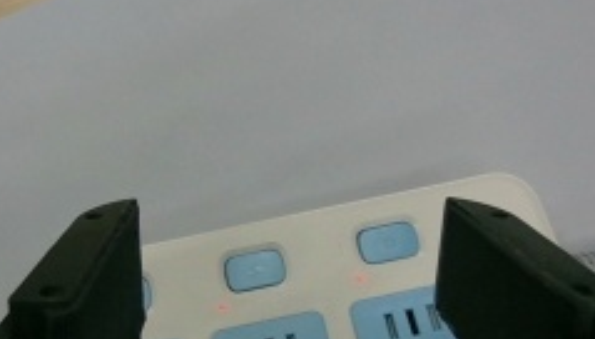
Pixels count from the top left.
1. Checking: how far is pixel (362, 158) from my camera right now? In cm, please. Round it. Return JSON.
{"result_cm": 21}
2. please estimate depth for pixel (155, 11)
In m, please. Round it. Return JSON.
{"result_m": 0.24}
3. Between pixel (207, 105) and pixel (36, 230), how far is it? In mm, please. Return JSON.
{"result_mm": 84}
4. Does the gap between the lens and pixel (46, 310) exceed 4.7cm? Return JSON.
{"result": true}
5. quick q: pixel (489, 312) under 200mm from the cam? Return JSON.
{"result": true}
